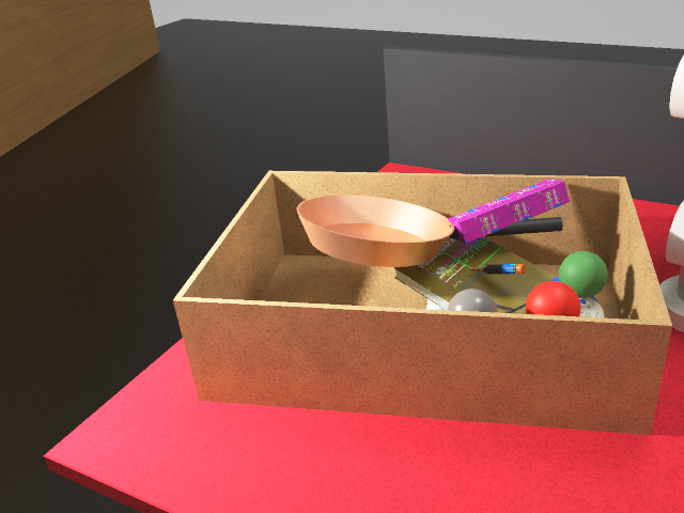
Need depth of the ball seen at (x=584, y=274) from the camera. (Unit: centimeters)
91.7 centimetres
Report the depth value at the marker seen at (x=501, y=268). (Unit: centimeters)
98.4 centimetres
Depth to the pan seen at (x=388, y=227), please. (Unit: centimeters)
113.5 centimetres
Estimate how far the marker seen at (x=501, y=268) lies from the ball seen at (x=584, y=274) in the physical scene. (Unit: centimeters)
11.9 centimetres
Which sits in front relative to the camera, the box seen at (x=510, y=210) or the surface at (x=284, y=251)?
the box seen at (x=510, y=210)
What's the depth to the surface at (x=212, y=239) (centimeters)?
289.6 centimetres
